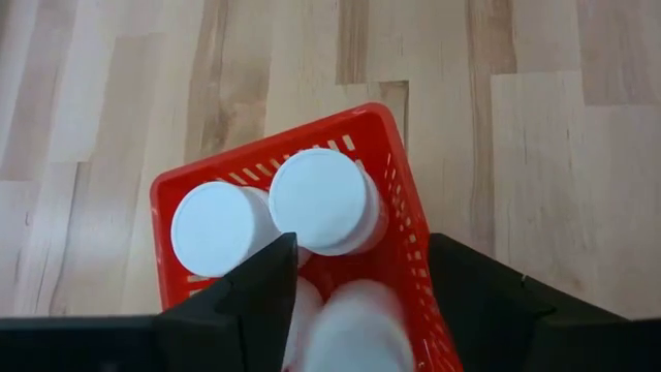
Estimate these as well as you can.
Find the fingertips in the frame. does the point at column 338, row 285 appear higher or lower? lower
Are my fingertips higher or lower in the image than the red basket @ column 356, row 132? lower
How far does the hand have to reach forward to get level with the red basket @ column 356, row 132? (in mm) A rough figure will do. 46 millimeters
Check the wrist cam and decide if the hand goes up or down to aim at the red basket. up
